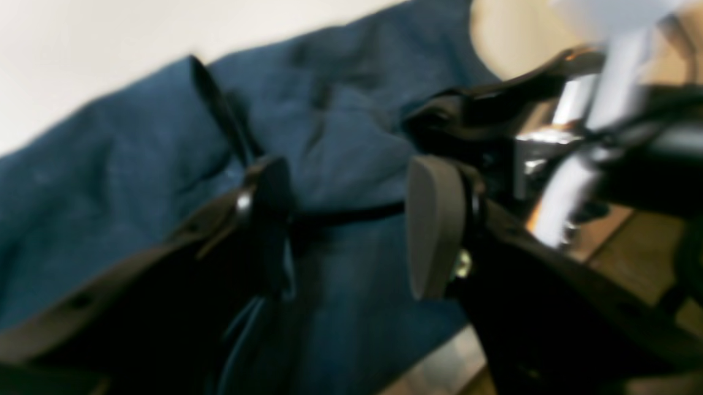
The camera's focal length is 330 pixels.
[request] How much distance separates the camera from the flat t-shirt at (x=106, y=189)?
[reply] roughly 0.154 metres
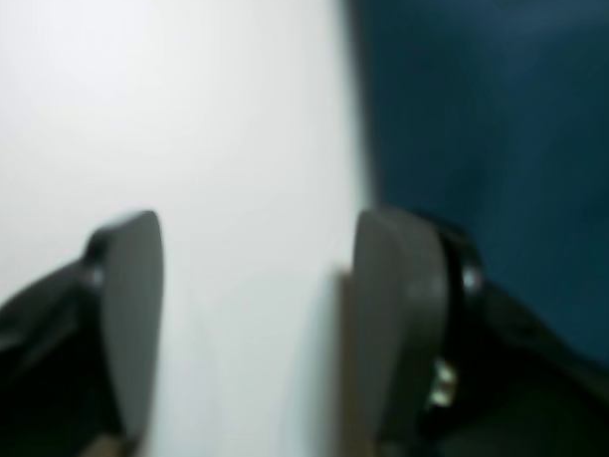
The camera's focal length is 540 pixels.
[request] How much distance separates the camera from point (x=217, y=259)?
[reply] roughly 0.123 metres
